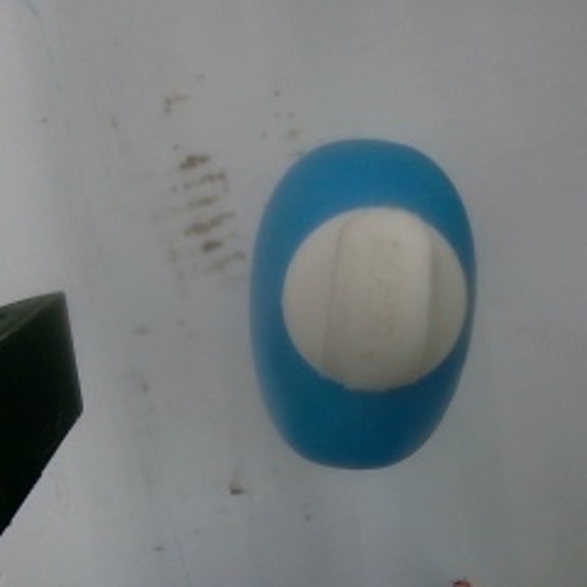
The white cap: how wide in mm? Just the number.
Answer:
33
